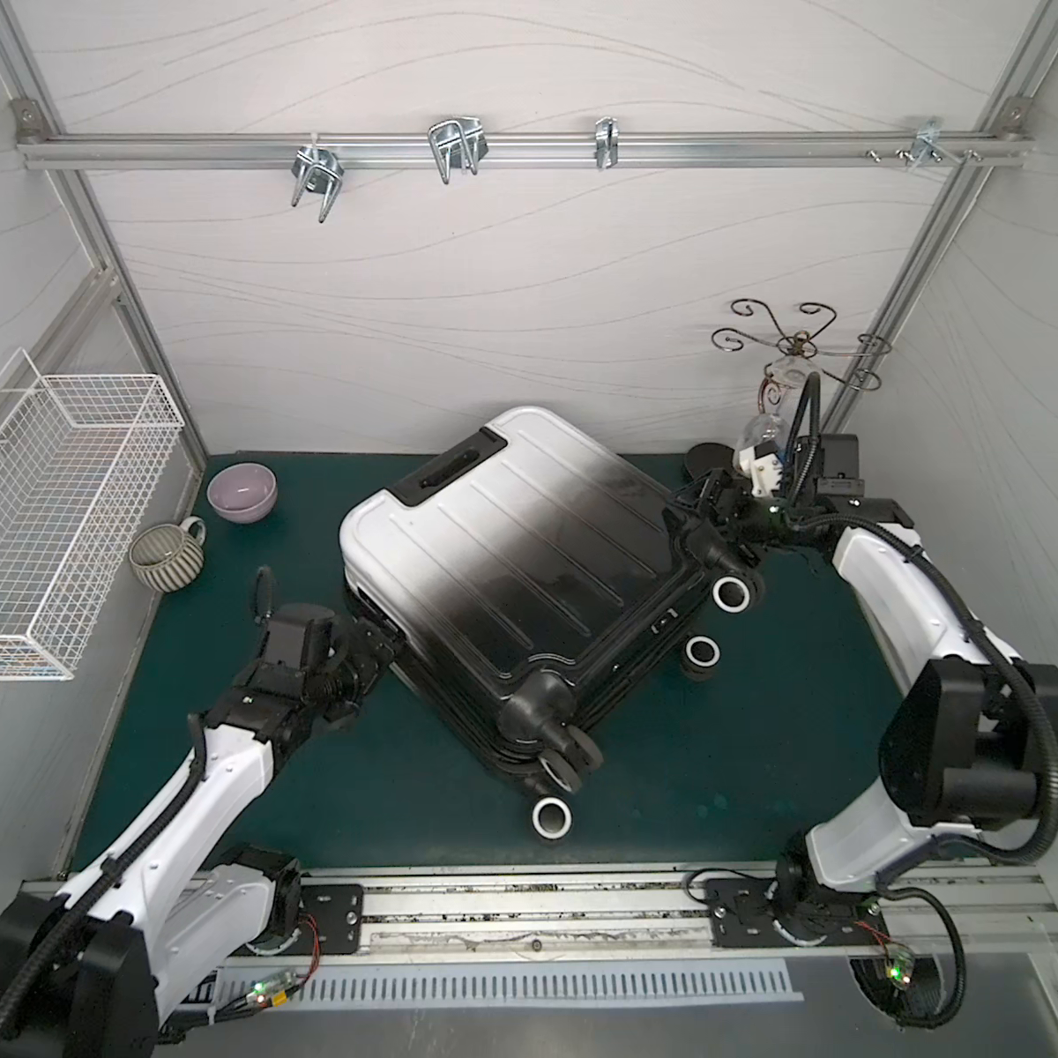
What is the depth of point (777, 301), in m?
1.019
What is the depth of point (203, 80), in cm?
79.0
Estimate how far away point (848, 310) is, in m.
1.035
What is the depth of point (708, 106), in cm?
80.8
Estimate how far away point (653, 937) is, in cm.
74.1
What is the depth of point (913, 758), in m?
0.483
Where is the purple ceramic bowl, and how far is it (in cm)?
(242, 492), 114.6 cm
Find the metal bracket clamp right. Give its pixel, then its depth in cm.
(929, 143), 78.3 cm
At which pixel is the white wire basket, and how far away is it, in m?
(0, 557), 0.696 m
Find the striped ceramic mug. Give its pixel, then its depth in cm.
(163, 555), 106.8 cm
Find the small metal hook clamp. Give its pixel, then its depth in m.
(607, 152), 0.796 m
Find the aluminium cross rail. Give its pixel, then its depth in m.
(34, 151), 0.784 m
